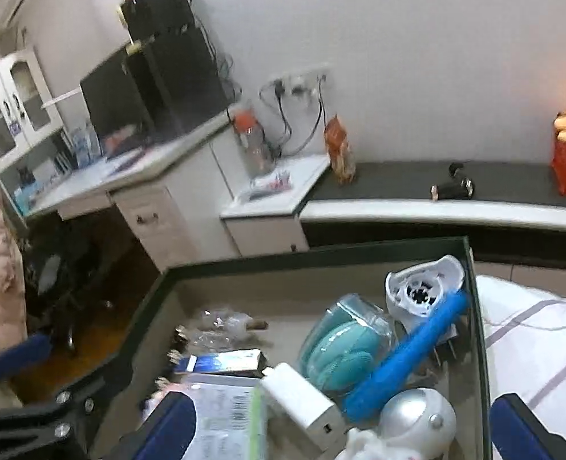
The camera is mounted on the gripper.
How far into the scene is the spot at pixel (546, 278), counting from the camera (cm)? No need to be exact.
About 77 cm.
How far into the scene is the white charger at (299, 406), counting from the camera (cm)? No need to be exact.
About 18 cm.
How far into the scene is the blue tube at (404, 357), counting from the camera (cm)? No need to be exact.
About 19 cm.
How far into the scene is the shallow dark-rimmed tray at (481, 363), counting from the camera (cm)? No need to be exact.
About 15 cm.
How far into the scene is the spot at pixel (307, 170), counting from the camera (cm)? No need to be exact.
About 127 cm.
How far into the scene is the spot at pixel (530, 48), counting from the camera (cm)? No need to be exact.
About 77 cm.
